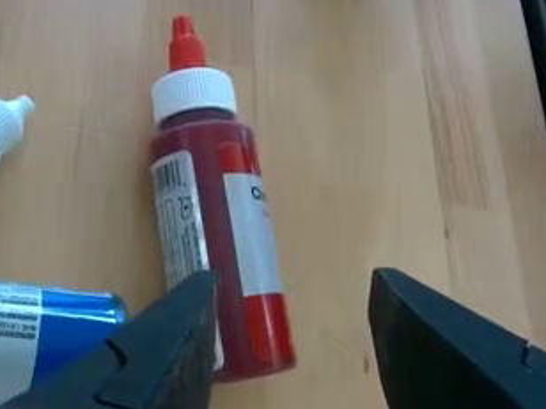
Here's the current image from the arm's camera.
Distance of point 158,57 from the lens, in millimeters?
Its depth is about 207 millimeters.
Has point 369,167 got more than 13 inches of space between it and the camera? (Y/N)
N
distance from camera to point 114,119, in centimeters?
Its depth is about 19.0 centimeters.
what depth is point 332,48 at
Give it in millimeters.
Looks like 258 millimeters.
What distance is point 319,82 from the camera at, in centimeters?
I'd say 24.7 centimeters.
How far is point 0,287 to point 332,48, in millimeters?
approx 179 millimeters
